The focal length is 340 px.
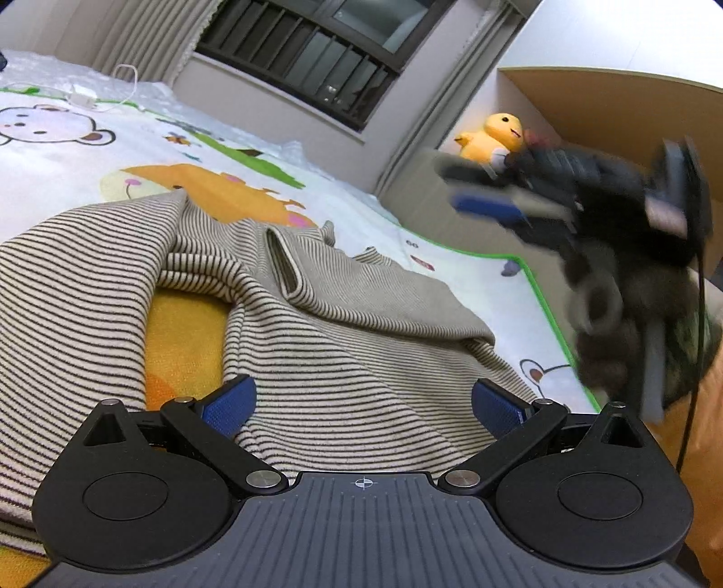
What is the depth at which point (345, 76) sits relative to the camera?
194.0cm

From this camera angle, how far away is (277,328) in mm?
181

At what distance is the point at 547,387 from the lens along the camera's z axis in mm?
436

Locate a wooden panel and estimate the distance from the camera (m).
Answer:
(610, 109), 0.850 m

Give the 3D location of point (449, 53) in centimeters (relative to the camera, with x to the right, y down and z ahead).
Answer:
(59.1, -166.1, 180.5)

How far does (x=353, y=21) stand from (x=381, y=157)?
1021 millimetres

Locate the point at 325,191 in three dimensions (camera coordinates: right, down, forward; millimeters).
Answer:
(-80, -225, 693)

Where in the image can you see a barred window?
(316, 50)

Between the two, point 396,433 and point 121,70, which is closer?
point 396,433

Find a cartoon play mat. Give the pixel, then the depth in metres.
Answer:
[136,149], 0.321 metres

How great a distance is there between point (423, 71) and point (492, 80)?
2.729 feet

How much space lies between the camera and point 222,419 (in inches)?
4.02

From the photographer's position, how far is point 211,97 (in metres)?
1.678

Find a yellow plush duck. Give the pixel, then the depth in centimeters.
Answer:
[493,138], 120.5 centimeters

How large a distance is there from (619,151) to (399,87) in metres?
1.432

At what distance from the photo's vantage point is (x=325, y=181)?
0.815m

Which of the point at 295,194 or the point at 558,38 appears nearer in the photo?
the point at 295,194

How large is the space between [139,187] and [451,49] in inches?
92.91

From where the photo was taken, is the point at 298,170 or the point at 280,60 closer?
the point at 298,170

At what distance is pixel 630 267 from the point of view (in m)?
0.165

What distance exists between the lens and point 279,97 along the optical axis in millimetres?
1802
